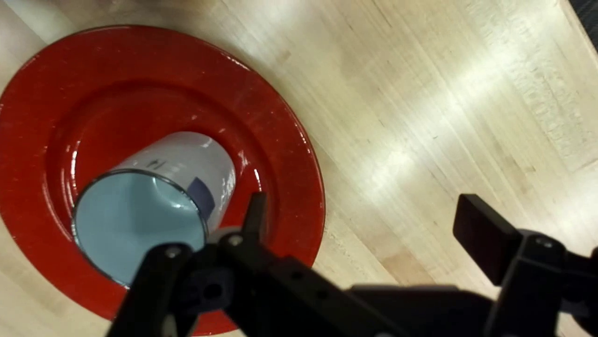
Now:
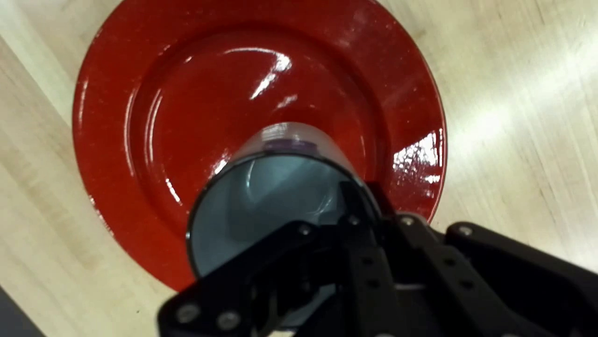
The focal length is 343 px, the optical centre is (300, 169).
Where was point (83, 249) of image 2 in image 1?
[49, 298]
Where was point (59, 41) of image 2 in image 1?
out of view
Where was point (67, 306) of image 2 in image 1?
out of view
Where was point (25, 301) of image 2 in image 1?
out of view
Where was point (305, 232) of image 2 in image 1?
on the gripper
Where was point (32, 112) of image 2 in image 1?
out of view
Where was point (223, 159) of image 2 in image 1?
hidden
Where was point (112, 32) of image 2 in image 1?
[4, 119]
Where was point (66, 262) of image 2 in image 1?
[38, 311]
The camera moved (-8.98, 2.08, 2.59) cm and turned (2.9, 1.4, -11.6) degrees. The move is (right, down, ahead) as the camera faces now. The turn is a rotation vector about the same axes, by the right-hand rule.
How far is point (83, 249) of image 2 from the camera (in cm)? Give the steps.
Match in image 1: (49, 298)
Lens distortion: small
Without the rotation = (49, 298) rotated by (-2.9, -1.4, 11.6) degrees = (8, 264)
Parallax in x = 8 − 83 = -75 px
Pixels from centre = 8 − 300 = -292 px
Depth = (focal length × move right − pixels from centre × move ahead) ÷ parallax = (343 × (-8.98) − (-292) × 2.59) ÷ (-75) = (-3080.14 − (-756.28)) ÷ (-75) = -2323.86 ÷ (-75) = 31.0 cm
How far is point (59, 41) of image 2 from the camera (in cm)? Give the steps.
Match in image 1: out of view, so can't triangulate
Depth by eye ≈ 25.1 cm
